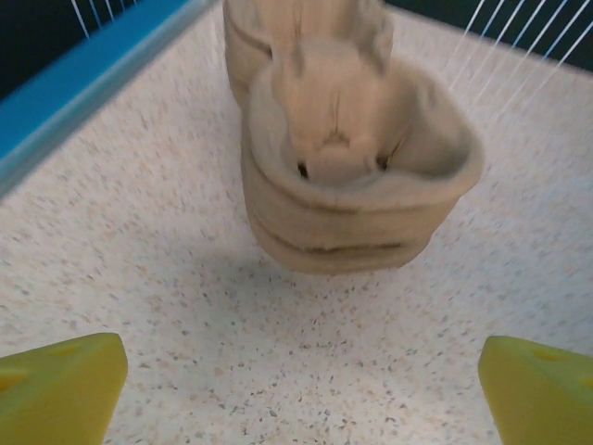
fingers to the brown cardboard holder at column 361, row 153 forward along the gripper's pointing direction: 13.3 cm
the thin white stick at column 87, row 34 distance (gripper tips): 37.9 cm
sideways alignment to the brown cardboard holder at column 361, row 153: 3.3 cm to the right
